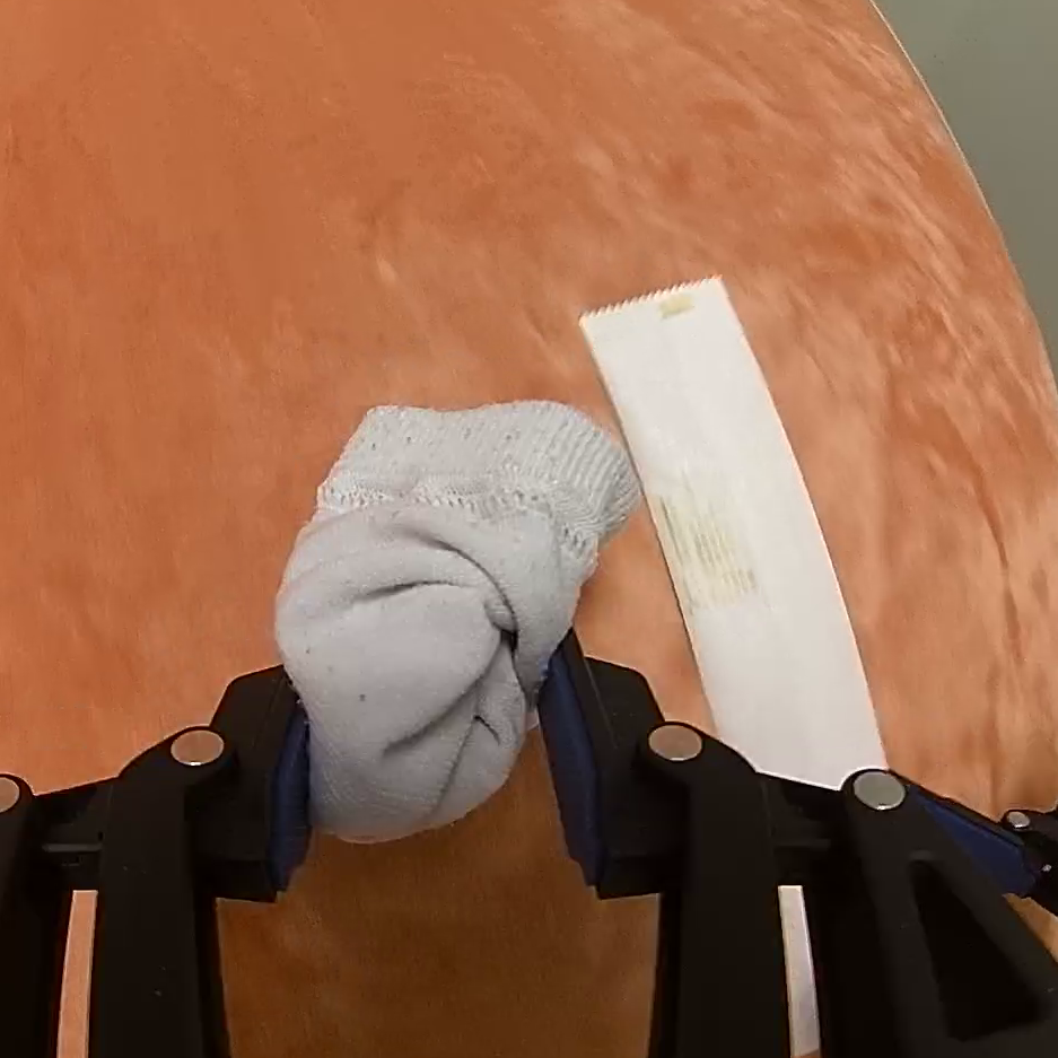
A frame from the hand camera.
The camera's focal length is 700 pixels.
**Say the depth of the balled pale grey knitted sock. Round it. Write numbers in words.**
four inches

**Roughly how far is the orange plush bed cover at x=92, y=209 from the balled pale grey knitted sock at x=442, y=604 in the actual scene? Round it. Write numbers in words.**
six inches

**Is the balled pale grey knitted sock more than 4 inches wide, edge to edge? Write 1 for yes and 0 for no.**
0

